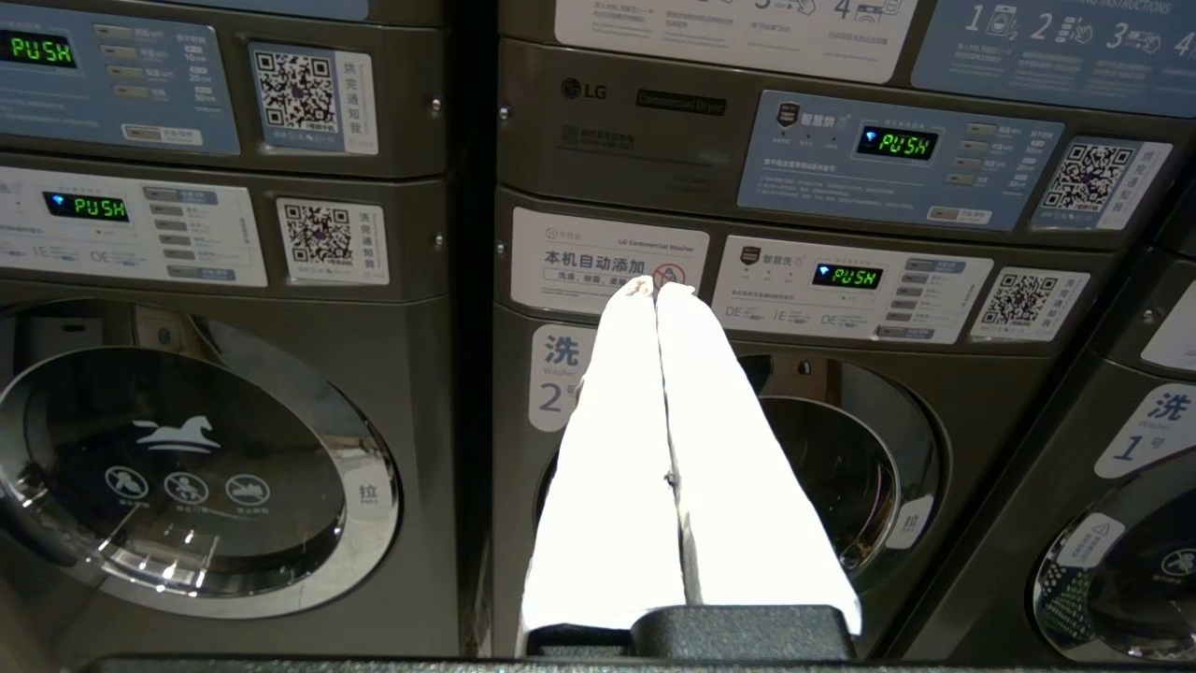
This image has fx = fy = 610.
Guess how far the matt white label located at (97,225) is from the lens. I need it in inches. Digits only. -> 23
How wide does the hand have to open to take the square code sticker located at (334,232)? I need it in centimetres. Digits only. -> 10
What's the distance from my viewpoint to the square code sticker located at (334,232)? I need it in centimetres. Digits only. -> 60
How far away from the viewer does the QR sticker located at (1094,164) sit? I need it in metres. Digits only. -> 0.57
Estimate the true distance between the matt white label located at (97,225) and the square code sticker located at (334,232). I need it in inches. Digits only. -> 9
